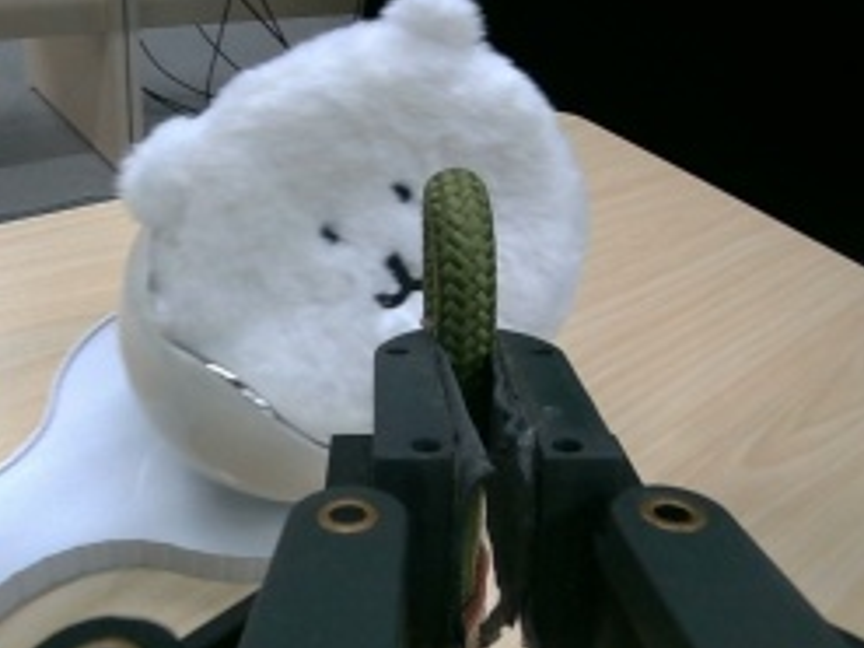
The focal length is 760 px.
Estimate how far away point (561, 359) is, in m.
0.104
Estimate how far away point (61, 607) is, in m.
0.255
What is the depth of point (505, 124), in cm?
23.9
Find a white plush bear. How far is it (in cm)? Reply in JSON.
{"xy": [271, 187], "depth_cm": 22.6}
